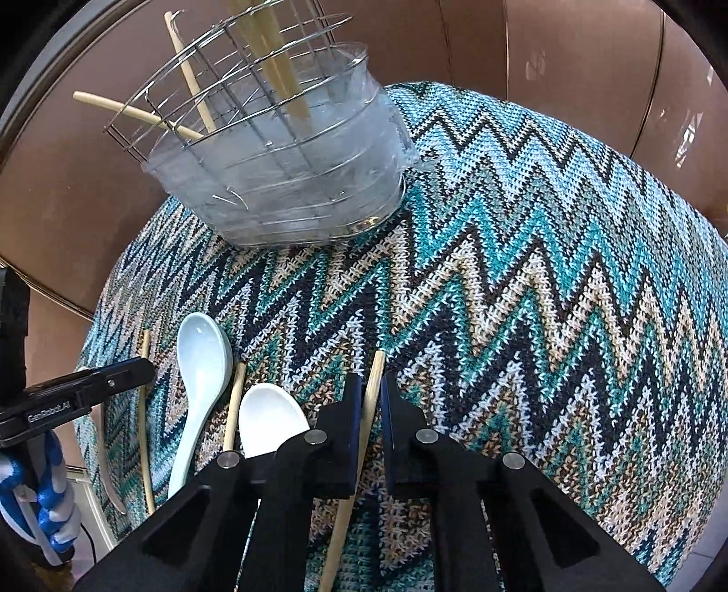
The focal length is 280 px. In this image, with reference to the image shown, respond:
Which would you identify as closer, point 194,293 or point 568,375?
point 568,375

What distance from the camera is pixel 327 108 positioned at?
8.7 centimetres

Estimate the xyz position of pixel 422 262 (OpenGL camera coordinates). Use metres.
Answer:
(0.027, 0.025, -0.146)

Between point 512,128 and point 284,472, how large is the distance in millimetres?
258

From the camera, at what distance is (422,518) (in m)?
0.097

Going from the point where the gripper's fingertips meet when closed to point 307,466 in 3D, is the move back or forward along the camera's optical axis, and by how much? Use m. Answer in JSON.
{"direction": "back", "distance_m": 0.063}

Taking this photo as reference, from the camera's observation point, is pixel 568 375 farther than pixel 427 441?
Yes

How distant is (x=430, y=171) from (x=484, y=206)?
4.6cm

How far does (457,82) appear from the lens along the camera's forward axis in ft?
1.645

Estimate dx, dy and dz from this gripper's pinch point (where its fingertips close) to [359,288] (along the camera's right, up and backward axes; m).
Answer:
(-0.007, 0.048, -0.019)

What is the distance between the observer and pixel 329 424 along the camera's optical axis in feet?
0.289

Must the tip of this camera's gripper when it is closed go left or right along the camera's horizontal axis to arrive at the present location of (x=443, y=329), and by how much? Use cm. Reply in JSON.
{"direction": "right", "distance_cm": 3.3}

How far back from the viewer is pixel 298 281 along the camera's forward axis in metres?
0.160

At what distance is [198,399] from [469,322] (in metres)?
0.157

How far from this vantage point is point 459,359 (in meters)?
0.121

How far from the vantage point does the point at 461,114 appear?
188 millimetres

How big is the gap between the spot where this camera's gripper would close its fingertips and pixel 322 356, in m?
0.030

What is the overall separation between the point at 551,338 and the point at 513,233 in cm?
6.2

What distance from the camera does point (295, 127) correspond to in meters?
0.088

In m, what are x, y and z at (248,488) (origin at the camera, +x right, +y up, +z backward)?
(-0.034, -0.049, -0.061)

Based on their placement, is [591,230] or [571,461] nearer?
[571,461]

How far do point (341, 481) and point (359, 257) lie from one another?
0.119 meters

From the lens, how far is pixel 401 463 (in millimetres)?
70

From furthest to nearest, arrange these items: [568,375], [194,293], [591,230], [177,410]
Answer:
[194,293] > [177,410] > [591,230] > [568,375]

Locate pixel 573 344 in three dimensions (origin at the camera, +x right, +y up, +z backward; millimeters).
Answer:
(98, -16, -108)

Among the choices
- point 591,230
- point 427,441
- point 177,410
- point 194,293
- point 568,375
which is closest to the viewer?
point 427,441

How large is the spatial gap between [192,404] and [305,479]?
0.398ft
